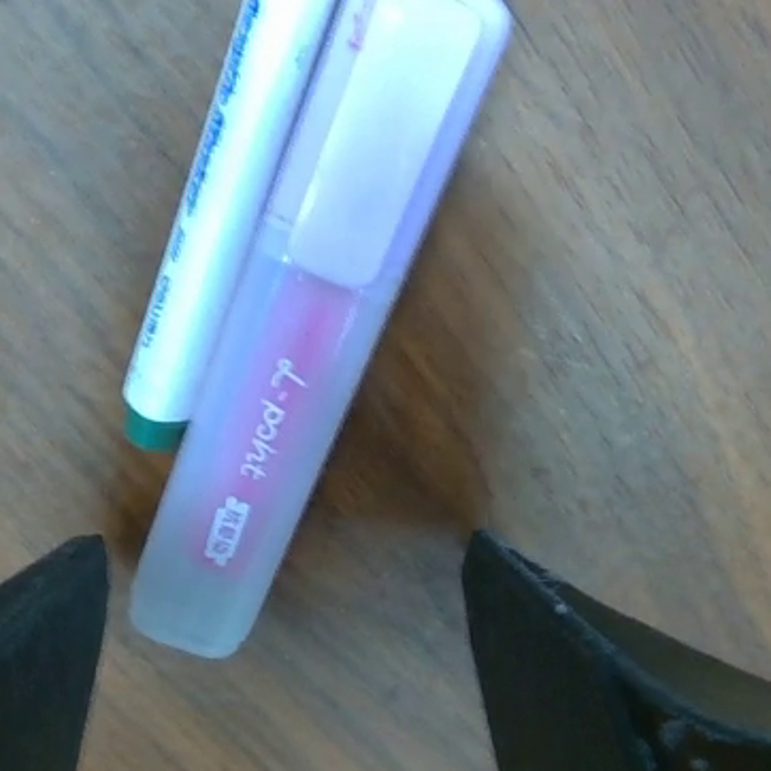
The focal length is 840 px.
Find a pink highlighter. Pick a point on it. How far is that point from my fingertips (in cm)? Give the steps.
Where the fingertips would meet: at (283, 550), depth ≈ 14.9 cm
Pink highlighter: at (418, 33), depth ≈ 11.2 cm
Ahead = object depth - fingertip depth = 11.2 - 14.9 = -3.7 cm
Right of the fingertips ≈ 1.8 cm
Down from the fingertips ≈ -7.4 cm
Total distance = √(ahead² + right² + down²) = √((-3.7)² + 1.8² + (-7.4)²) = 8.5 cm
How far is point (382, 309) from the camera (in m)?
0.129
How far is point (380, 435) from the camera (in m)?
0.150
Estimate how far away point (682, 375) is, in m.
0.144
